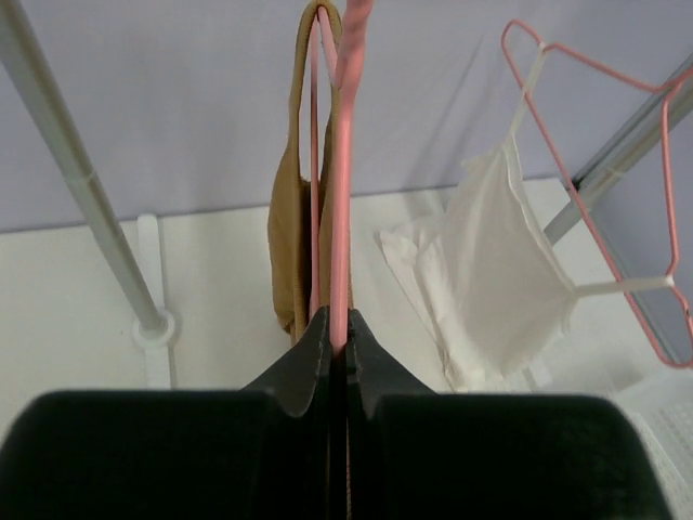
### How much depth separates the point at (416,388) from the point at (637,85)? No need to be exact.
Approx. 58 cm.

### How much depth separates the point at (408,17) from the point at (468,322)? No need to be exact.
Approx. 14 cm.

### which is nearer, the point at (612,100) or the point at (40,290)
The point at (40,290).

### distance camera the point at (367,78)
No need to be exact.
Approx. 54 cm.

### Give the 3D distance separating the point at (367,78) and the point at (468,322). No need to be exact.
Approx. 36 cm.

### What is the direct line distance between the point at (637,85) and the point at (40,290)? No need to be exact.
Approx. 94 cm.

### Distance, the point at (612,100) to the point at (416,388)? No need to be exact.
Approx. 82 cm.

